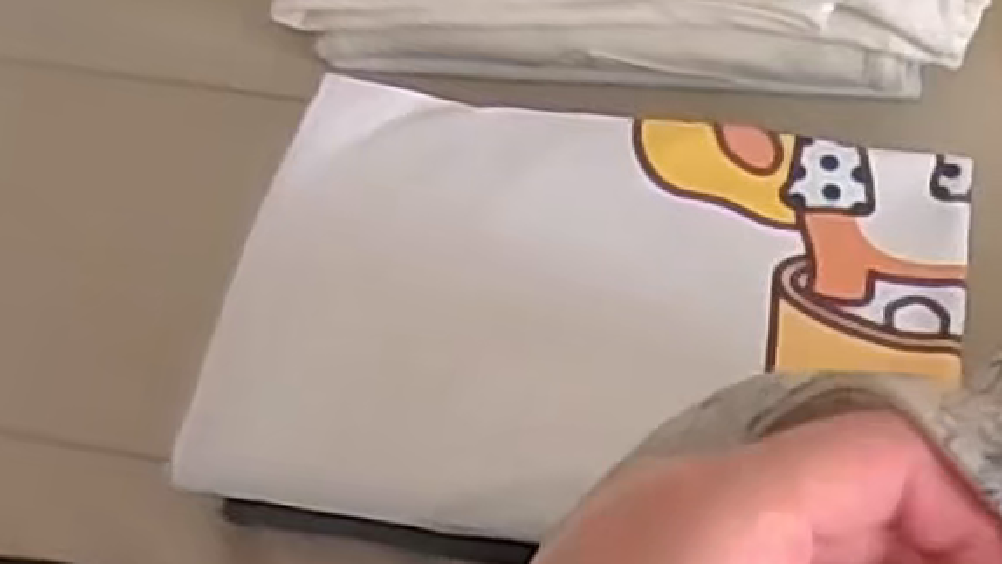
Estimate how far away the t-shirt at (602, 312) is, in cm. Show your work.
Endpoints: (229, 282), (955, 372)
Real size ≈ 25.1 cm
Apparent size = sqrt((955 - 229)^2 + (372 - 282)^2) = 732 px
Focal length ≈ 1340 px
Distance from the camera = focal length * real size / apparent size = 1340 * 25.1 / 732 = 45.9 cm
